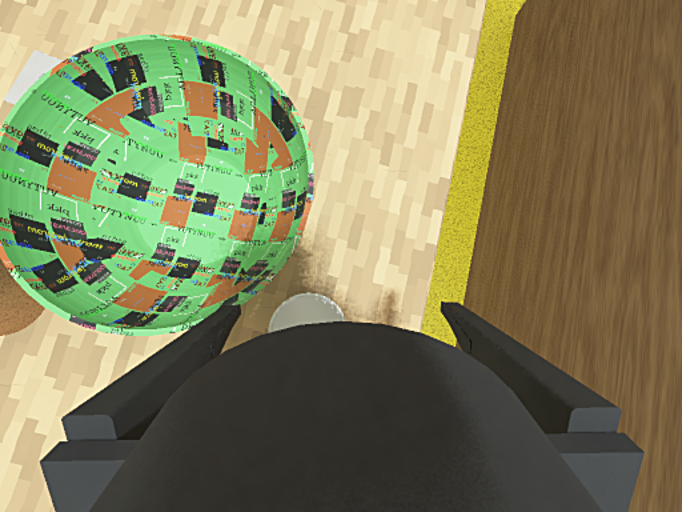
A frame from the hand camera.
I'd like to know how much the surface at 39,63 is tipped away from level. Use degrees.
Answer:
0
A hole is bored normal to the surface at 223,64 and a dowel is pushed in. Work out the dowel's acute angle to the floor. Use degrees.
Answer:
14
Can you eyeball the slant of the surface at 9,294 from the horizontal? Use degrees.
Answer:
89
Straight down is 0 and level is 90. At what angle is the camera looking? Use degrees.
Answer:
10
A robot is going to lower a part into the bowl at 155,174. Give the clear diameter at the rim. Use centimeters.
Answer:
16.8
